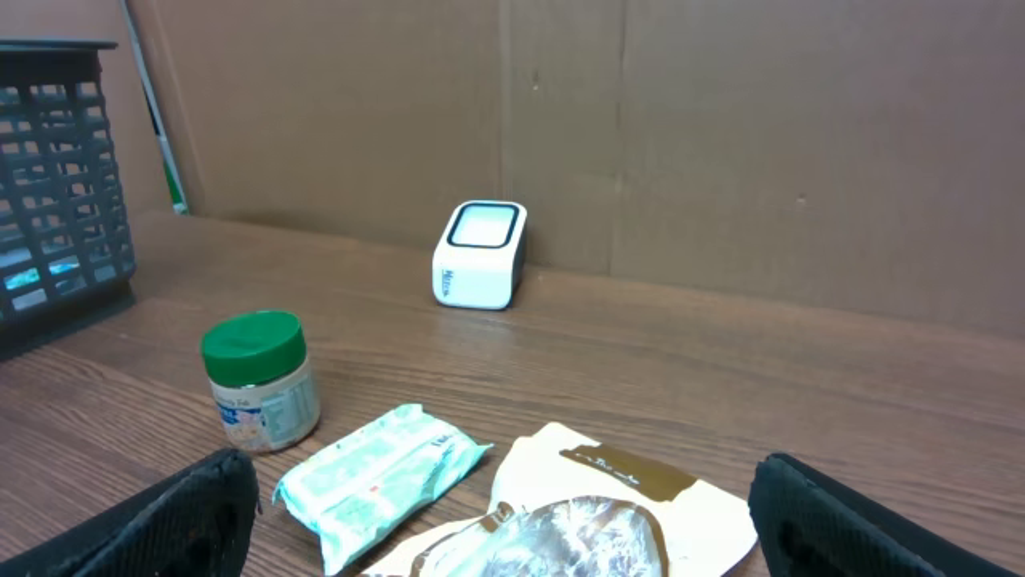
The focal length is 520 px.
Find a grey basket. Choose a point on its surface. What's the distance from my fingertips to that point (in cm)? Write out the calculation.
Where the fingertips would meet: pixel (506, 477), depth ≈ 9.5 cm
Grey basket: pixel (66, 241), depth ≈ 55.1 cm
Ahead = object depth - fingertip depth = 55.1 - 9.5 = 45.6 cm
Right of the fingertips ≈ -47.3 cm
Down from the fingertips ≈ -8.3 cm
Straight-line distance = √(ahead² + right² + down²) = √(45.6² + (-47.3)² + (-8.3)²) = 66.2 cm
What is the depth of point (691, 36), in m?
0.520
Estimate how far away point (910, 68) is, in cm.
45.9
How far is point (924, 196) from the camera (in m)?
0.490
